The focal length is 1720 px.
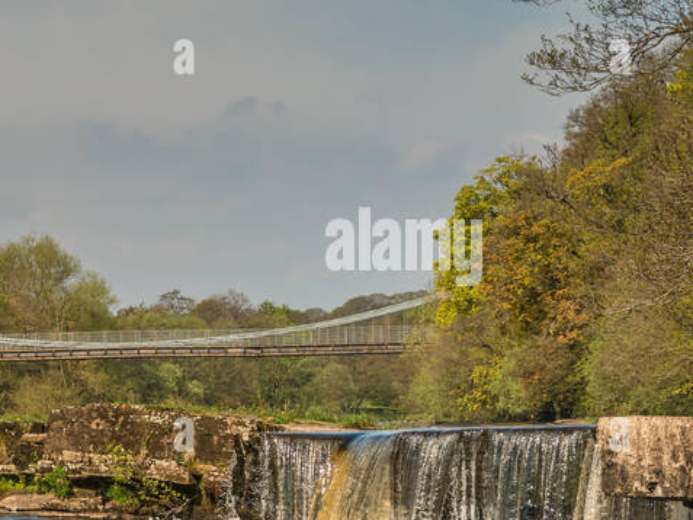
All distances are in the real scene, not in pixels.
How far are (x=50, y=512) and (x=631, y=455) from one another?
14781 mm

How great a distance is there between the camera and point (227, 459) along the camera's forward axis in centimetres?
3361

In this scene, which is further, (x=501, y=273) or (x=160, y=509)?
(x=501, y=273)

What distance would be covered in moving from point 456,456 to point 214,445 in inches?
231

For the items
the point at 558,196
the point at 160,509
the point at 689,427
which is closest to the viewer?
the point at 689,427

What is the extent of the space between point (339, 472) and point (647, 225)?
7.33 meters

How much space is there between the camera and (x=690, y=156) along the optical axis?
3462cm

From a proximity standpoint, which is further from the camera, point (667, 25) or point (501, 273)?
point (501, 273)

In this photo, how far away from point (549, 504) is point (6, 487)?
565 inches

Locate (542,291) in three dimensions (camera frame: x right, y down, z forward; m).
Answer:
(6.18, 0.98, 53.98)

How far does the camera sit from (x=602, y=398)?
43.9m

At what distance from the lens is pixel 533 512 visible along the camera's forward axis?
29.0m

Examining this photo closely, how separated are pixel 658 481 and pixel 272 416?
1520 cm

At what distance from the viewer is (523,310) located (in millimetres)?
54569

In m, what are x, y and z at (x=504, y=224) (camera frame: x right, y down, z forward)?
(5.12, -1.15, 55.55)

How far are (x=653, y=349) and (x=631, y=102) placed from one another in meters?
13.1

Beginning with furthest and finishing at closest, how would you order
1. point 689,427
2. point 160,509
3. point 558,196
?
point 558,196
point 160,509
point 689,427

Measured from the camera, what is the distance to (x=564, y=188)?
53.6m

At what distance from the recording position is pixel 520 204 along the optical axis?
184 ft

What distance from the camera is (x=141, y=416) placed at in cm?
3470

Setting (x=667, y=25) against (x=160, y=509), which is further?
(x=160, y=509)

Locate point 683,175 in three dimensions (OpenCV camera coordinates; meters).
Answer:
(5.85, -1.47, 29.74)

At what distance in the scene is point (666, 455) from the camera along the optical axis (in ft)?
86.0
